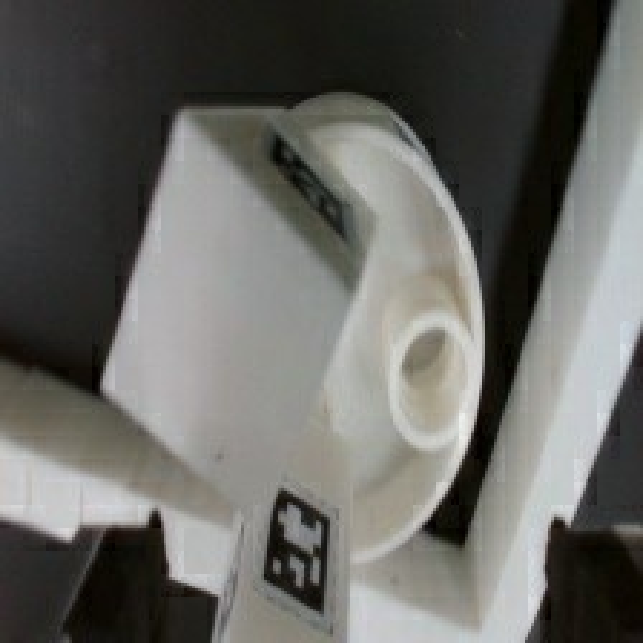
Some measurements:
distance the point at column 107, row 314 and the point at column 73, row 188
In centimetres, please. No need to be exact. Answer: roughly 3 centimetres
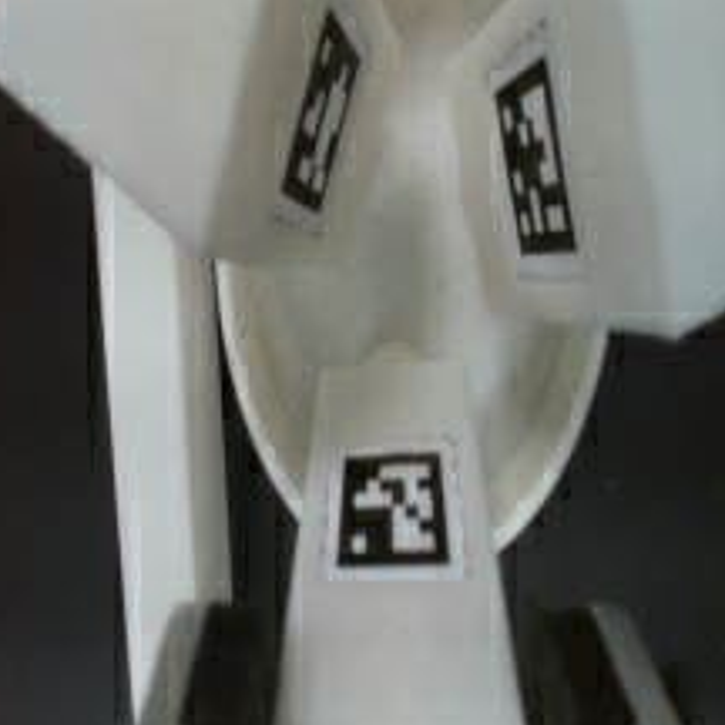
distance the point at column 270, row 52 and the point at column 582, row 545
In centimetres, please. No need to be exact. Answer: roughly 14 centimetres
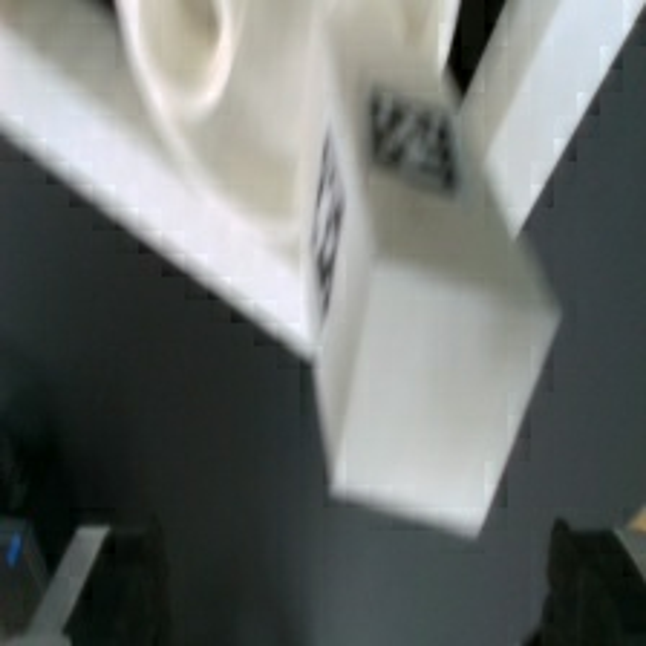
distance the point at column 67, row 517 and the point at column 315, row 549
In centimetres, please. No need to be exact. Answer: roughly 16 centimetres
